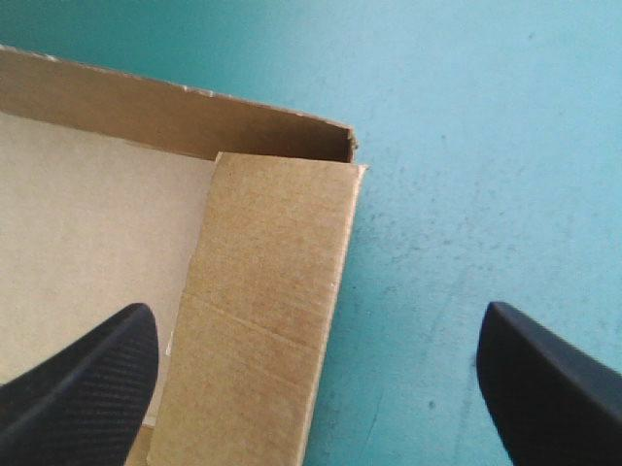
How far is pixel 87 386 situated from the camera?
0.089m

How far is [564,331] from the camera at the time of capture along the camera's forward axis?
0.301 meters

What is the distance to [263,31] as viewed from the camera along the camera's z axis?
0.339 meters

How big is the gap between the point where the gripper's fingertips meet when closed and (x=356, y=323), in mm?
196

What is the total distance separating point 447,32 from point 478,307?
0.604 ft

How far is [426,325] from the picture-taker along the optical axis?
0.309 m

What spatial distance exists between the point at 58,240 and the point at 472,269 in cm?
27.8

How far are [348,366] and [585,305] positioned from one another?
153mm

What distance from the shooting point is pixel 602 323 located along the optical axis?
0.300 meters

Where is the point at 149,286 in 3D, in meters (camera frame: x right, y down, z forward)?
(-0.108, 0.051, 0.324)

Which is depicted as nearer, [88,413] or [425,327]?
[88,413]

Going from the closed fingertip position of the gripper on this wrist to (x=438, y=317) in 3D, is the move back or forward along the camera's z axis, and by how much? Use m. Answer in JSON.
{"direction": "forward", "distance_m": 0.186}

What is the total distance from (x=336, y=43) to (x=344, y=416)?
0.815 feet

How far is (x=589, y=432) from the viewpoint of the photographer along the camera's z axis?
0.253ft

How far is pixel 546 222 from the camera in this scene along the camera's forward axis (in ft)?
1.012

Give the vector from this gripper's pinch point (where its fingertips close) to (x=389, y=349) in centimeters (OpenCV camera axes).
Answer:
(4.9, 5.7, 18.7)

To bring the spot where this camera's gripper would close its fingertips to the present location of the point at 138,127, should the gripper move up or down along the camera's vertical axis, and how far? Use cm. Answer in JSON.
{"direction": "up", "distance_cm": 8.3}

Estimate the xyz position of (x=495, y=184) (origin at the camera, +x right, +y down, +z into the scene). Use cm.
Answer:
(12.0, -1.7, 31.4)

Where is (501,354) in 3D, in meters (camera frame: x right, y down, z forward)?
(0.043, 0.032, 0.109)

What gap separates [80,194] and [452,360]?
272 mm

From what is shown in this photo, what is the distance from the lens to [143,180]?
0.333 m

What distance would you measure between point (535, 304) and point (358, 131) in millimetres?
159

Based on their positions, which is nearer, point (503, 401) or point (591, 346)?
point (503, 401)

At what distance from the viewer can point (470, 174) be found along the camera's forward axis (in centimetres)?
31.6
